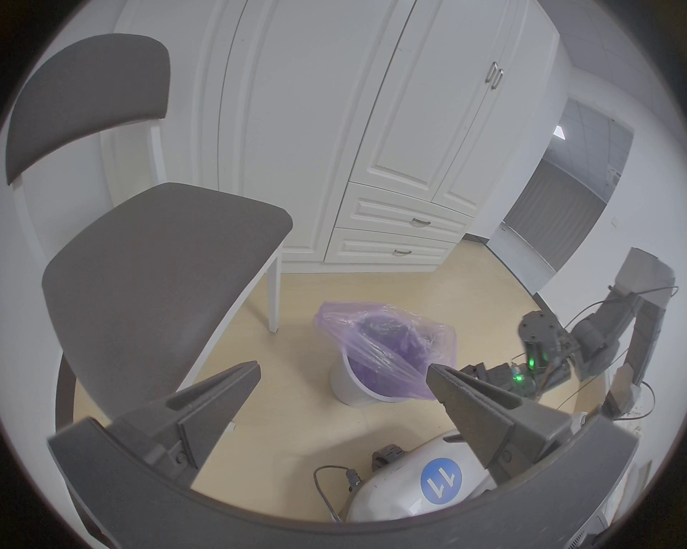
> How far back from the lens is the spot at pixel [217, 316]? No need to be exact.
Looking through the camera, the spot at pixel [217, 316] is about 7 inches away.
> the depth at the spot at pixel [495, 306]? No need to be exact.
Looking through the camera, the spot at pixel [495, 306] is about 45 inches away.
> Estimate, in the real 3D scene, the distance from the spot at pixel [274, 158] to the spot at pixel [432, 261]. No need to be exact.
The distance of the spot at pixel [274, 158] from the spot at pixel [432, 261] is about 39 inches.
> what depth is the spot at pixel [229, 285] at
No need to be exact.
The distance between the lens and the spot at pixel [229, 285] is 7 inches.
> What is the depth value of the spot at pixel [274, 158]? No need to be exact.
From the lens, the spot at pixel [274, 158] is about 18 inches away.
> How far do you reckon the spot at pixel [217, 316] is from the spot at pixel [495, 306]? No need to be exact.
The direct distance between the spot at pixel [217, 316] and the spot at pixel [495, 306] works out to 64 inches.
